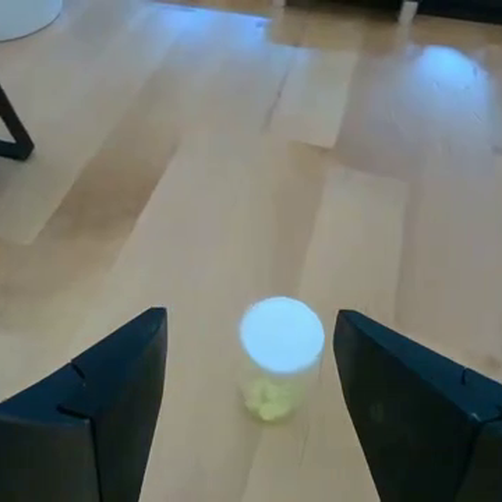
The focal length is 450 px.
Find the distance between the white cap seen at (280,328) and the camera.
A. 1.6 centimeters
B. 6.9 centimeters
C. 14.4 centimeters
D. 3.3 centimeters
C

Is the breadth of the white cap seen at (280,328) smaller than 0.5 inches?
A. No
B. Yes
A

